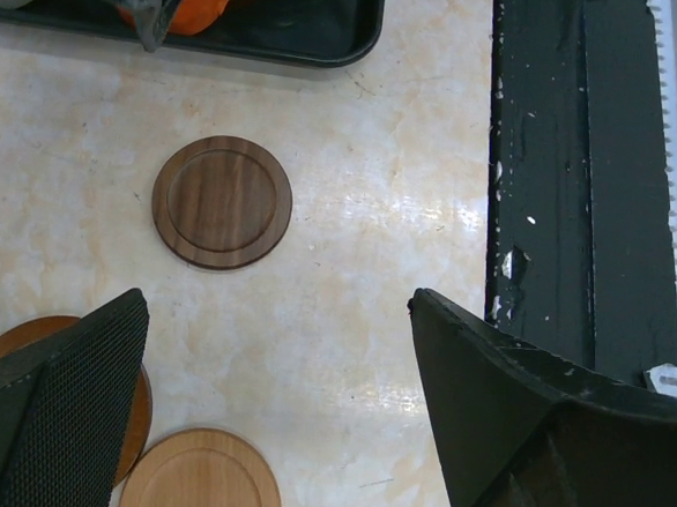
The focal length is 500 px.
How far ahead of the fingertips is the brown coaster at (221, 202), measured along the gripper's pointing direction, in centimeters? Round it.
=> Something like 14 cm.
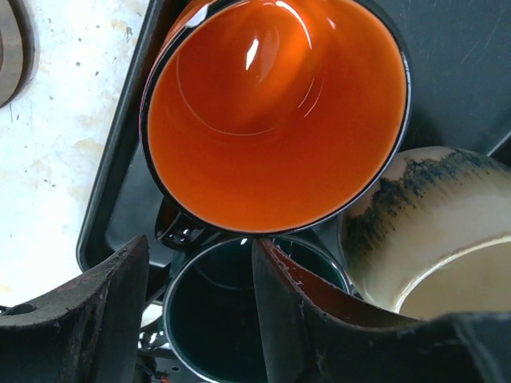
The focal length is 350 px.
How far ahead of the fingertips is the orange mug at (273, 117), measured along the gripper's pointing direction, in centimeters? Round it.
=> Something like 7 cm.
